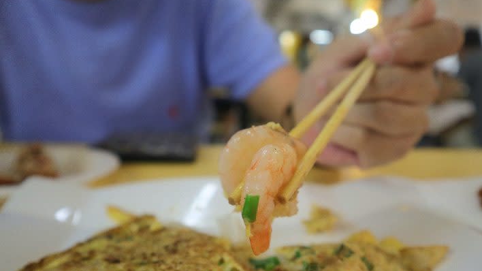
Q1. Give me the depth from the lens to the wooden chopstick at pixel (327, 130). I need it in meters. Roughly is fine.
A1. 0.24

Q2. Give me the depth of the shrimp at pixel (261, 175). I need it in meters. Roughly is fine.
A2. 0.20

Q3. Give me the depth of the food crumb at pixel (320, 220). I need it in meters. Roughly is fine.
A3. 0.31

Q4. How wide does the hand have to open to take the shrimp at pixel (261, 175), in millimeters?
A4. 33

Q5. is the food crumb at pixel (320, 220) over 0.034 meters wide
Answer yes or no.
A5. no

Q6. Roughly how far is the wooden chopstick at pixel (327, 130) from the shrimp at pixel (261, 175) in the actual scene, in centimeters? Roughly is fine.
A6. 6

